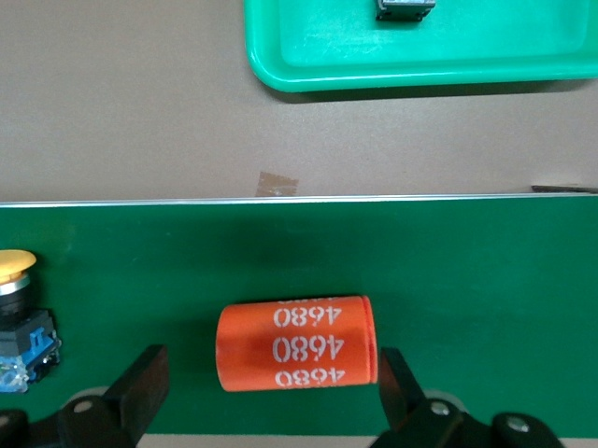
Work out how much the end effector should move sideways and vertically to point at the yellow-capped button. Left 150 millimetres and up 35 millimetres
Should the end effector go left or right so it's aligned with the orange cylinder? Right
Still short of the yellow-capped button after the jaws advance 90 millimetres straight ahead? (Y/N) N
